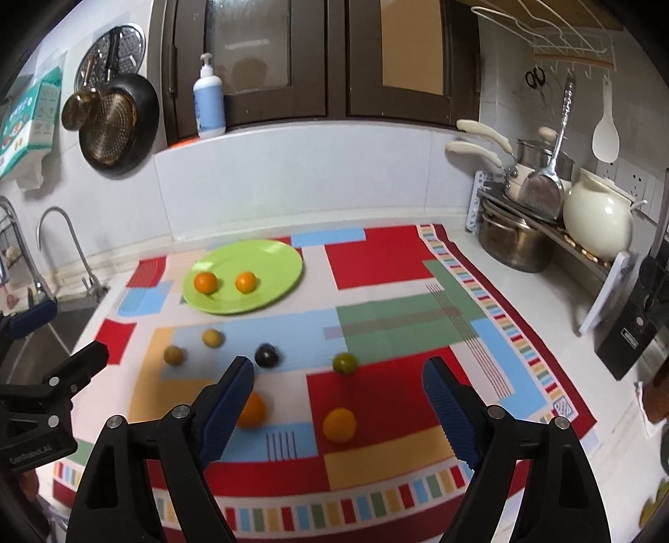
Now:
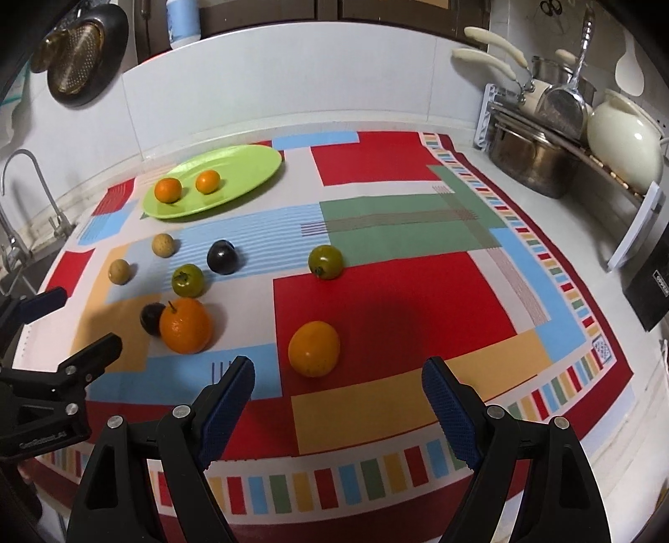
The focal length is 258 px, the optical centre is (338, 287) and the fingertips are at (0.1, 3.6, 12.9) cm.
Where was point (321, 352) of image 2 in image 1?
[344, 426]
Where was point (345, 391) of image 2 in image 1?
[361, 450]
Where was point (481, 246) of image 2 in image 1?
[462, 339]
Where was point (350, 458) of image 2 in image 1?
[363, 491]
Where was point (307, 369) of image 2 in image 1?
[335, 437]
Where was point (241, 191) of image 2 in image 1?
[273, 295]
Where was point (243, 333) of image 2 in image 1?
[287, 415]
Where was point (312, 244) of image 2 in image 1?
[333, 347]
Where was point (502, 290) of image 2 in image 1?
[475, 375]
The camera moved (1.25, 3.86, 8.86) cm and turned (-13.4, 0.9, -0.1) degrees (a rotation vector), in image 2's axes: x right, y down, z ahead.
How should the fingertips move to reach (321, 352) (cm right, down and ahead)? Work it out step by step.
In image 1: (344, 426)
Lens distortion: too large to triangulate
Depth: about 14.2 cm
Right of the camera = (x - centre x) * depth / focal length = (321 - 338) * 14.2 / 258 = -0.9 cm
Down from the camera = (y - centre y) * depth / focal length = (352 - 287) * 14.2 / 258 = 3.6 cm
From the fingertips = (right, down, depth) - fingertips = (-0.9, 3.6, 14.2) - (0.1, 3.6, 12.9) = (-1.0, 0.0, 1.3) cm
Is that point where the fingertips would close? maybe
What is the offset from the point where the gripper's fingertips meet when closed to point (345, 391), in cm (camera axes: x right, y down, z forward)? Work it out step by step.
In image 1: (361, 450)
Lens distortion: too large to triangulate
Depth: about 15.1 cm
Right of the camera: about 0.5 cm
Down from the camera: about 6.5 cm
From the fingertips = (right, down, depth) - fingertips = (0.5, 6.5, 15.1) - (0.1, 3.6, 12.9) = (0.4, 2.9, 2.2) cm
Is that point where the fingertips would close? no
